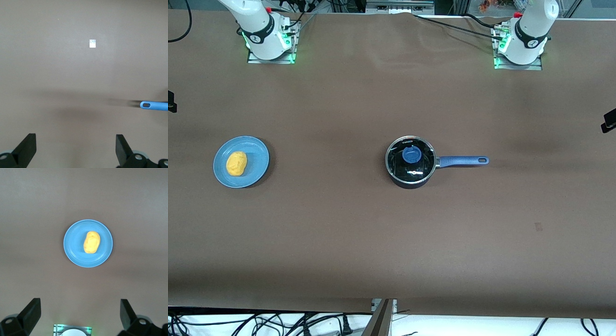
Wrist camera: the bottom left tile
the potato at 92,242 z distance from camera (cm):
51
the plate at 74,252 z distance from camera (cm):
57
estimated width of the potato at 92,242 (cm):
6
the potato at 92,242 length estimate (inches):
3
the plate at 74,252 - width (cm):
20
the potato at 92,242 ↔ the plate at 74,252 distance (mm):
101
